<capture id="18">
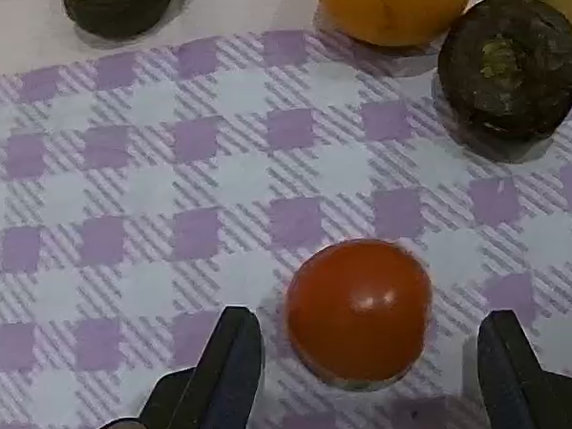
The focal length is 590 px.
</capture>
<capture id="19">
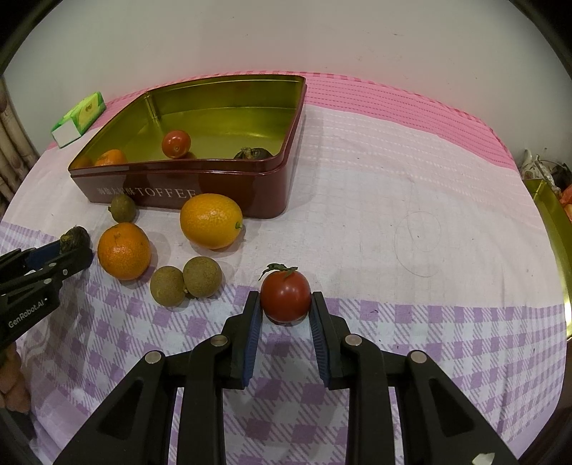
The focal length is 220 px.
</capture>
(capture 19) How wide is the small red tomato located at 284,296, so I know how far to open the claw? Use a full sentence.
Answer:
A gripper closing on the small red tomato located at 284,296 needs an opening of about 26 millimeters.
